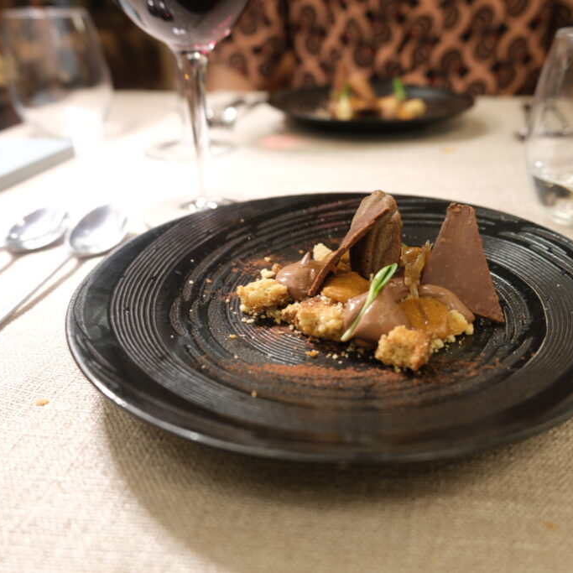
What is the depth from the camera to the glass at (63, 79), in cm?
53.2
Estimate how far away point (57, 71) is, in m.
0.489
